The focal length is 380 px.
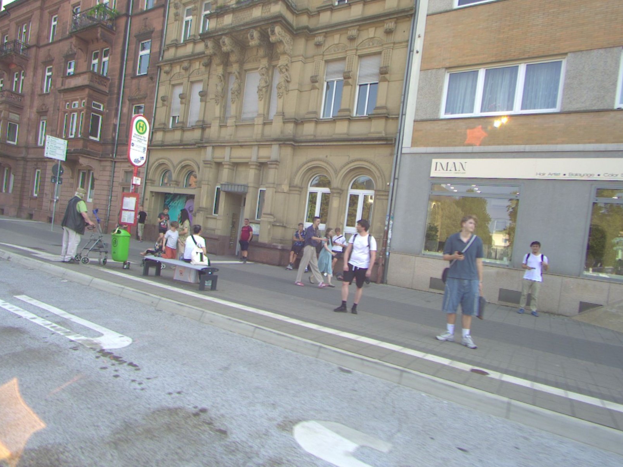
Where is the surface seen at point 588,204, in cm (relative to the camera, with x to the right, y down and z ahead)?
(737, -75, 1051)

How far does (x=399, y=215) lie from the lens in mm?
13152

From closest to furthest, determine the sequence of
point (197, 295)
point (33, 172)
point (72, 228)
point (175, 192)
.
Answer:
point (197, 295) < point (72, 228) < point (175, 192) < point (33, 172)

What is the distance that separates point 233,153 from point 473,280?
1308cm

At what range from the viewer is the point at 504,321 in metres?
8.69

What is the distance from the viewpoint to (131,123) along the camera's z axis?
886 centimetres

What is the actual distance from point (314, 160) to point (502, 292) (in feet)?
25.7

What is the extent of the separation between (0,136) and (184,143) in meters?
17.8

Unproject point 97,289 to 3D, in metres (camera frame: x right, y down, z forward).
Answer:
(-3.91, 0.99, 6.87)

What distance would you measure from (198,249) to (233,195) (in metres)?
9.50

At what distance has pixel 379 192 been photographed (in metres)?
13.5

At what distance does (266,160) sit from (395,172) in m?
5.38

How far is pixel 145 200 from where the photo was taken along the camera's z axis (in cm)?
2013

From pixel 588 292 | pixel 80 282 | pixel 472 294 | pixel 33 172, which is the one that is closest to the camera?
pixel 472 294

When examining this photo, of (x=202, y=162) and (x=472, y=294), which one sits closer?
(x=472, y=294)

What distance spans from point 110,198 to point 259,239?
451 inches

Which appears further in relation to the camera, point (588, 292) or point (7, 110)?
point (7, 110)

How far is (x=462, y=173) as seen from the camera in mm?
12144

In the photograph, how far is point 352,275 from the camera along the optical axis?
739 cm

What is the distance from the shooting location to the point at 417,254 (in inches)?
501

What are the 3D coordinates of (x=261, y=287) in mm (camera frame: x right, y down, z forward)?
(-1235, 1277, 9332)

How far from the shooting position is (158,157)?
64.8 feet

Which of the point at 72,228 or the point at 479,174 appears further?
the point at 479,174
